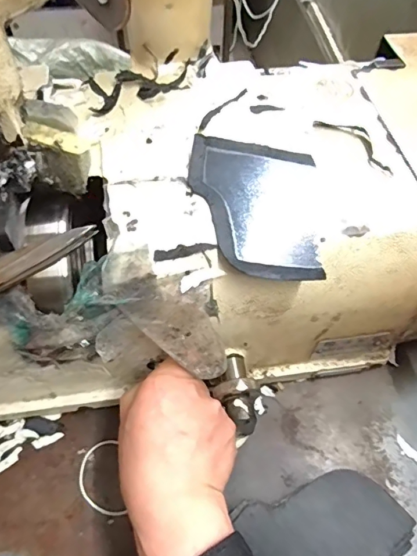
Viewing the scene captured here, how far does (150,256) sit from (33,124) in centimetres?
11.0

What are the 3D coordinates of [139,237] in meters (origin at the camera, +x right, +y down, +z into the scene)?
(-0.044, -0.026, 0.288)

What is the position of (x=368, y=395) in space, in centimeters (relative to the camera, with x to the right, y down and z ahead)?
(13.4, 9.9, 37.5)

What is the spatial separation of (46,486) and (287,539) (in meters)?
0.179

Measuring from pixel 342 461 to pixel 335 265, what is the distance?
16.1 centimetres

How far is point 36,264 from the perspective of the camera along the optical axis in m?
0.272

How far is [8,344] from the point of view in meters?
0.285

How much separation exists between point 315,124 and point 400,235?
0.383 ft

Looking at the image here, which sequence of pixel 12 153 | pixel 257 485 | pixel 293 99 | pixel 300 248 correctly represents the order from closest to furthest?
1. pixel 12 153
2. pixel 300 248
3. pixel 257 485
4. pixel 293 99

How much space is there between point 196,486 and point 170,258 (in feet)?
0.453

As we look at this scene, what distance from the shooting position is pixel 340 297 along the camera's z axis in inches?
12.00

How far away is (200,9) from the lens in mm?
375

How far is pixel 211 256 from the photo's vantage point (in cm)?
28.7

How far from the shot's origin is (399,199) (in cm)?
31.4

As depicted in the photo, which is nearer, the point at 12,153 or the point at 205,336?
the point at 12,153

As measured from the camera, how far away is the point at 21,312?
272mm

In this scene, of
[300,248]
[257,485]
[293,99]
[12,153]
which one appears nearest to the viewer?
[12,153]

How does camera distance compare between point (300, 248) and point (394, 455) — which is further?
point (394, 455)

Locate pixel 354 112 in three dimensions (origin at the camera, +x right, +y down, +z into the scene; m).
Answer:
(0.117, -0.133, 0.366)

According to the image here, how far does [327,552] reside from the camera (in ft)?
0.969

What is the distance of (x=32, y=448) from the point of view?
0.348m

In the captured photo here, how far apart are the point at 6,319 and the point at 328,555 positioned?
10.15 inches
